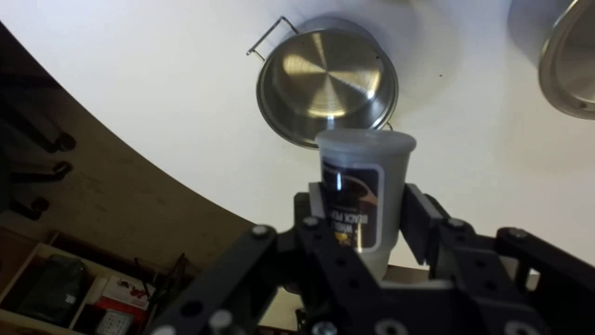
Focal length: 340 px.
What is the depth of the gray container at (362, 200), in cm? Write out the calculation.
Physical size ≈ 4.3 cm
Opposite edges: (309, 190), (400, 208)
Size in pixels = √((400 − 309)² + (208 − 190)²) = 93 px
Distance from the camera = focal length × physical size ÷ size in pixels = 340 × 4.3 ÷ 93 = 15.7 cm
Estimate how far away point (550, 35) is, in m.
0.164
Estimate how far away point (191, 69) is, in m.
0.275
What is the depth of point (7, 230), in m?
1.771
